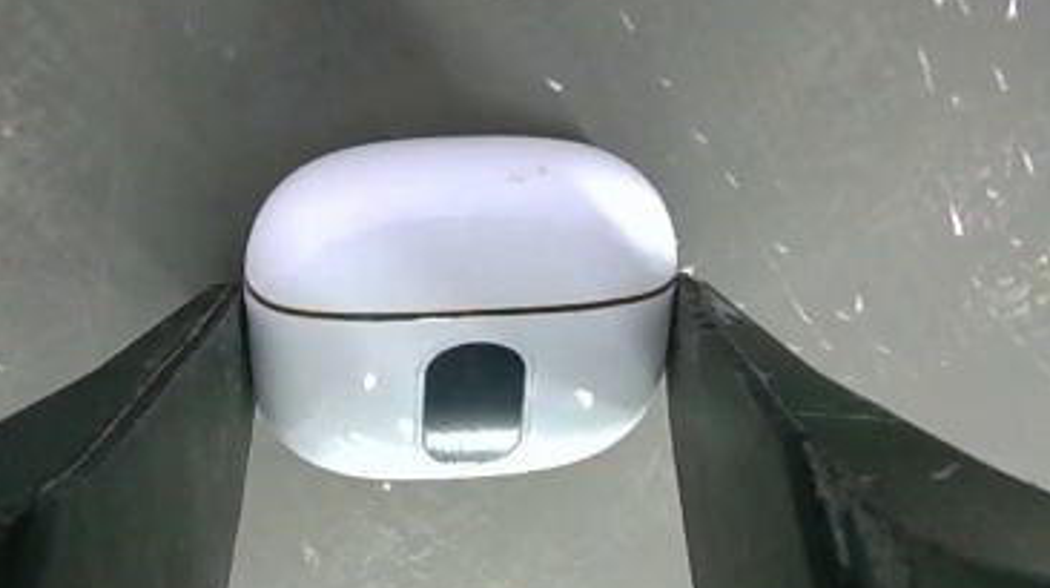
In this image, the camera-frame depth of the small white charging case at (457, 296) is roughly 0.130 metres.
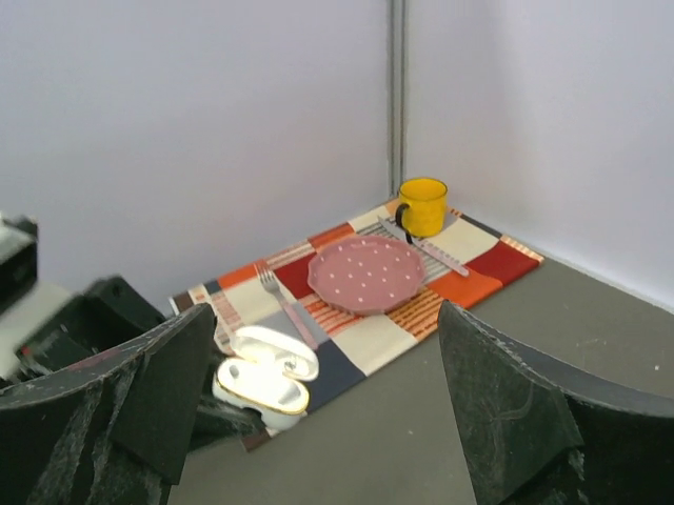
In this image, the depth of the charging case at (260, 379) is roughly 0.227 metres.
